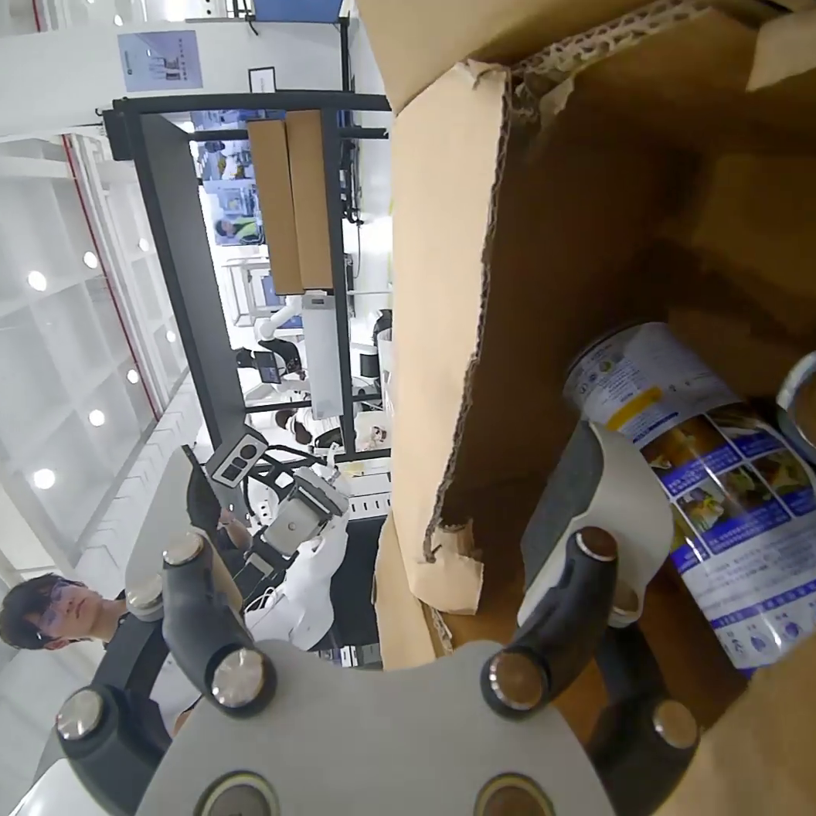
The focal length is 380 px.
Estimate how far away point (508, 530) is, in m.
0.246
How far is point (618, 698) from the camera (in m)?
0.073
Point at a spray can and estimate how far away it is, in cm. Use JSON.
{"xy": [770, 553], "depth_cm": 12.2}
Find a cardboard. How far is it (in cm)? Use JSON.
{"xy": [268, 137], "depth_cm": 64.9}
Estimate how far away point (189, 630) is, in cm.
6.4
